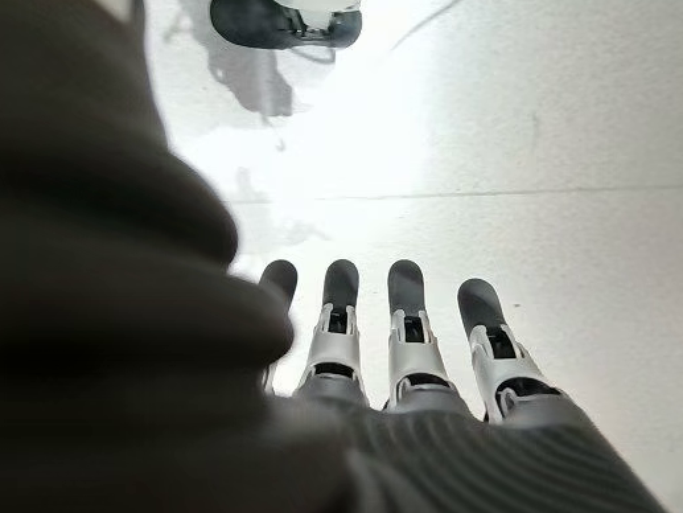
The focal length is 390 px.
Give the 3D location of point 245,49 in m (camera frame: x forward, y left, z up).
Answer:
(0.521, 0.127, 0.272)

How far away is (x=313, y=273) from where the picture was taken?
2.010 feet

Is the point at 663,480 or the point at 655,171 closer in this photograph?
the point at 655,171

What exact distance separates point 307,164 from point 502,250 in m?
0.327

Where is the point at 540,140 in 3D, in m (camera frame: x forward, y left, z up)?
(0.565, -0.282, 0.163)

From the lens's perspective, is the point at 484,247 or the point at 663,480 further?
the point at 663,480

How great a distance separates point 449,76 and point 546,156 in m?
0.182

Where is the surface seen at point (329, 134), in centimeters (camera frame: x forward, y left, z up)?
(55.4, 1.6, 17.1)

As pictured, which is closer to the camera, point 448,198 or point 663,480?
point 448,198

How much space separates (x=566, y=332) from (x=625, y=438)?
0.274 m

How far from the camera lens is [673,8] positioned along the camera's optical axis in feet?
1.689

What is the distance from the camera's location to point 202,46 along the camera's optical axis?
51.7cm

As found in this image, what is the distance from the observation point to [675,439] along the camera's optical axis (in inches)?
29.14

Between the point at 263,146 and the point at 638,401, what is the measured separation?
0.784 metres

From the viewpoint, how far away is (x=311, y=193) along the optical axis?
57.7cm

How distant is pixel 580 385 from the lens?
695 millimetres

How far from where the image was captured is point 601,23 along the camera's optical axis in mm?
520

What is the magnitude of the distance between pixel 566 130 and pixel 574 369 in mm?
403

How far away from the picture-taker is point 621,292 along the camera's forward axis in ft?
2.104

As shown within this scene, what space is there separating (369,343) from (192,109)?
17.39 inches

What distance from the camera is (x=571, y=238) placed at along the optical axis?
24.07 inches
